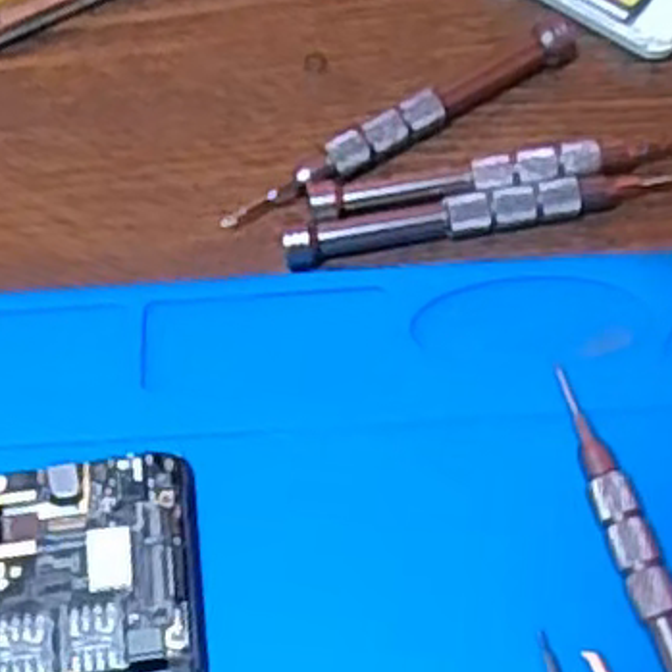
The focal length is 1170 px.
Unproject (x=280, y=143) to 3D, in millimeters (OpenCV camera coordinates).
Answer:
(-15, -51, 317)

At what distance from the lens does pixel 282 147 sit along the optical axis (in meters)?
0.32

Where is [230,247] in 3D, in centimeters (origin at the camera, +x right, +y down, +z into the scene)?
(-2.7, -2.2, 30.1)

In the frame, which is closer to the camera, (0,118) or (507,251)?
(507,251)

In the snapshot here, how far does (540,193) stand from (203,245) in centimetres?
8.6

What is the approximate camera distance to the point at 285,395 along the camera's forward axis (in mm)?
279

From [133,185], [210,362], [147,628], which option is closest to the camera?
[147,628]

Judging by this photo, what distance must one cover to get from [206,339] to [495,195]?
0.08m

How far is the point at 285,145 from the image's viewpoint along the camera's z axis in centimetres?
31.7

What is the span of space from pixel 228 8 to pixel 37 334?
0.11 m

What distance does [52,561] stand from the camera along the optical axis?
253mm

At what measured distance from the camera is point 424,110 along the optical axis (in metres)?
0.31

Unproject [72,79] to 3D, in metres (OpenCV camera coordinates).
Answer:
(-0.072, -0.069, 0.333)

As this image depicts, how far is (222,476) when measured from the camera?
0.27 m

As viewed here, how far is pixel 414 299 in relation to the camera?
0.942 feet

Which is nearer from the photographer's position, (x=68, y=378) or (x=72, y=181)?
(x=68, y=378)

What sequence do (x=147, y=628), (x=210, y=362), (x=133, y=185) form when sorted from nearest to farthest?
(x=147, y=628) < (x=210, y=362) < (x=133, y=185)

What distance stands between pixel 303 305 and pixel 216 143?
0.190ft

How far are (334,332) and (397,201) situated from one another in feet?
0.12

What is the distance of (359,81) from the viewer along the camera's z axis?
32.4cm

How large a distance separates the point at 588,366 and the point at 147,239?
4.57 inches

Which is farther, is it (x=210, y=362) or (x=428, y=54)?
(x=428, y=54)

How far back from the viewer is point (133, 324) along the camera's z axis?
290 mm
